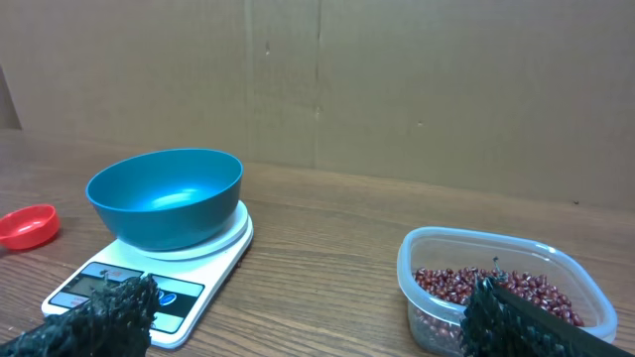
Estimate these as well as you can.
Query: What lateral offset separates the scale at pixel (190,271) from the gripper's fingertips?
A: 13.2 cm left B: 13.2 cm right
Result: A
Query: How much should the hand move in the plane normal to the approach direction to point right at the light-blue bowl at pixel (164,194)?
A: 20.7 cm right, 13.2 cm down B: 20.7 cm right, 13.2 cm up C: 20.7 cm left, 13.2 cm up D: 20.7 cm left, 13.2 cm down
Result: D
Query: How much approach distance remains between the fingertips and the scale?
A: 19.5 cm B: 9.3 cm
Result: A
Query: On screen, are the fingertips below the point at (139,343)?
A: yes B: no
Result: B
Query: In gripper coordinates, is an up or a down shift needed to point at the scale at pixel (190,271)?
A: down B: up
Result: A
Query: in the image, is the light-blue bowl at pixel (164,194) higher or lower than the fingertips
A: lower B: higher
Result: B
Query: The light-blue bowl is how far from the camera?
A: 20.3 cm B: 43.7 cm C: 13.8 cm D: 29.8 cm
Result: B
